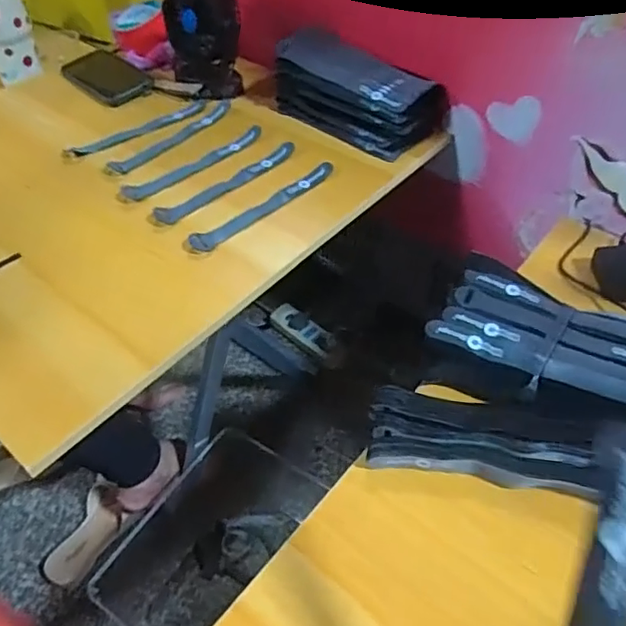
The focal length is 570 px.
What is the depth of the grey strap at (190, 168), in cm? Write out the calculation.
Edge pixels: (120, 199), (260, 133)
Real span ≈ 19.3 cm
Apparent span = √((260 - 120)² + (199 - 133)²) = 155 px
Distance = focal length · real span / apparent span = 570 · 19.3 / 155 = 71.0 cm
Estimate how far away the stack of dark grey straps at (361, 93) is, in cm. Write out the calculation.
Edge pixels: (275, 49), (442, 128)
Real span ≈ 24.6 cm
Apparent span = √((442 - 275)² + (128 - 49)²) = 185 px
Distance = focal length · real span / apparent span = 570 · 24.6 / 185 = 75.8 cm
